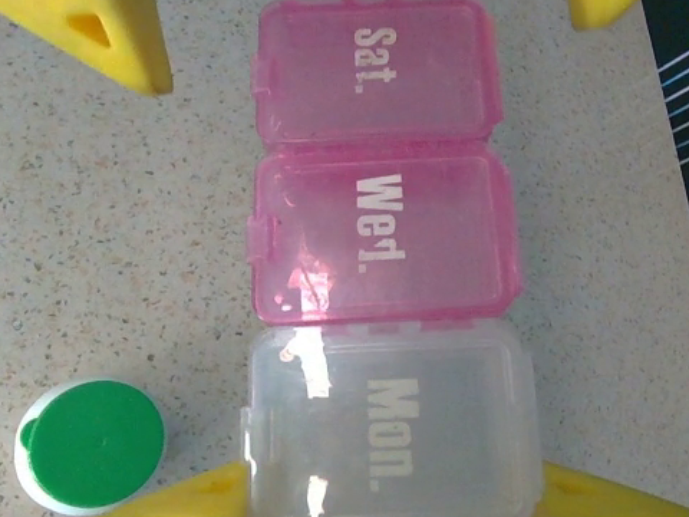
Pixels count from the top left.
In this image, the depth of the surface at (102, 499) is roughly 0.180 meters.
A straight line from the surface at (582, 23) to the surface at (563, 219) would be 0.381 meters long.
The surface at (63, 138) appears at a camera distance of 0.314 meters.
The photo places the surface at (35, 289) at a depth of 0.287 meters.
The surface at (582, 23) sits 0.109 meters from the camera.
